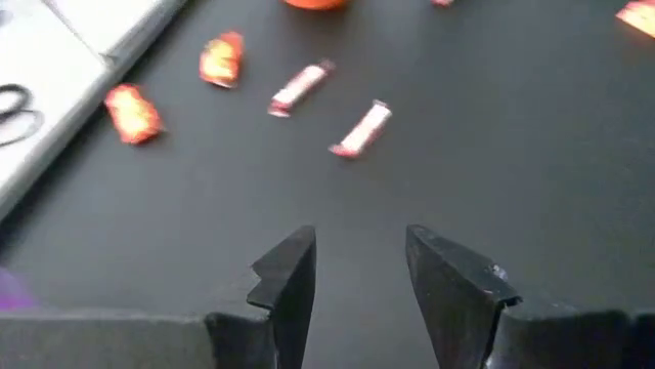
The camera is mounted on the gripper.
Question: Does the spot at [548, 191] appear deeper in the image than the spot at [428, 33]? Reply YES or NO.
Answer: NO

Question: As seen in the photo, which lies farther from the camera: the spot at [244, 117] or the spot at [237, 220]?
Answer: The spot at [244, 117] lies farther out.

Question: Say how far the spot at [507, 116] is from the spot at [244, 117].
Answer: Estimated: 276 millimeters.

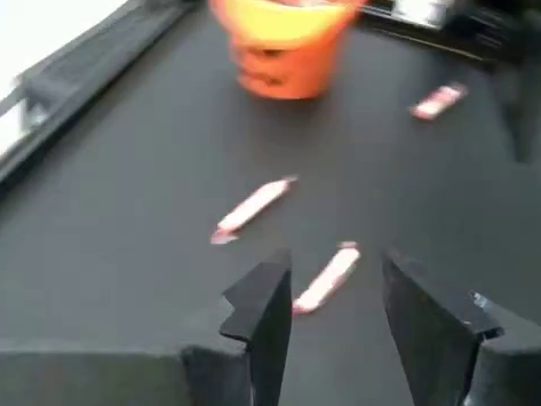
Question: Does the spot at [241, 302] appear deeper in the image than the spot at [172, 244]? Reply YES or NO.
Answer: NO

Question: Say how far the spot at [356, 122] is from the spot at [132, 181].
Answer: Estimated: 242 millimeters.

